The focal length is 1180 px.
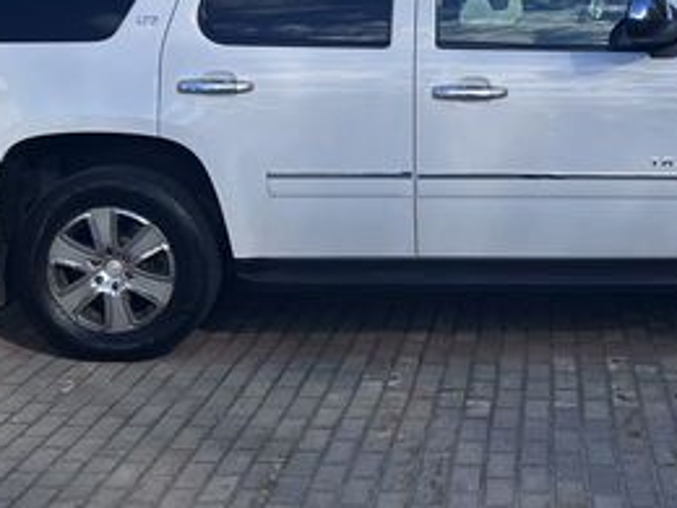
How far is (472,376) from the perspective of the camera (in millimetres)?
5013

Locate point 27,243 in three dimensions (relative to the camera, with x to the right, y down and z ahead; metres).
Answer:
(-1.32, -0.06, 5.28)

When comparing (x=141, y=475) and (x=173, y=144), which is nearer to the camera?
(x=141, y=475)

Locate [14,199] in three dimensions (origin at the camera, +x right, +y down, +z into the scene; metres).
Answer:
(-1.42, -0.25, 5.41)

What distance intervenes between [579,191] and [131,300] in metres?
1.99

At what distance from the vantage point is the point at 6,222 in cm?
540

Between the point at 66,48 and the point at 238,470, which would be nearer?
the point at 238,470

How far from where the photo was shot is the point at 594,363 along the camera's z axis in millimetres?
5084

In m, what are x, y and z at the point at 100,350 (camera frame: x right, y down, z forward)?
(-1.02, 0.41, 5.34)

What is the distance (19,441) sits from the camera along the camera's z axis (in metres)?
4.59

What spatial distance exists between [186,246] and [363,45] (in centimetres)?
114

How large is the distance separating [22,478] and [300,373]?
130cm

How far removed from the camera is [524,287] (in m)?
4.97

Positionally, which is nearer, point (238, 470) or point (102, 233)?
point (238, 470)

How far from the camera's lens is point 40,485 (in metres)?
4.18

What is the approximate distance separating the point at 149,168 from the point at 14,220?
68cm

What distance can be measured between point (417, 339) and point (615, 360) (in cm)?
94

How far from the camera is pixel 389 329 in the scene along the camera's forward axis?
570cm

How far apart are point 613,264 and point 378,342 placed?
1174 mm

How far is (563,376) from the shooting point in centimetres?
495

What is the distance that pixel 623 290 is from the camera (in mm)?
4928
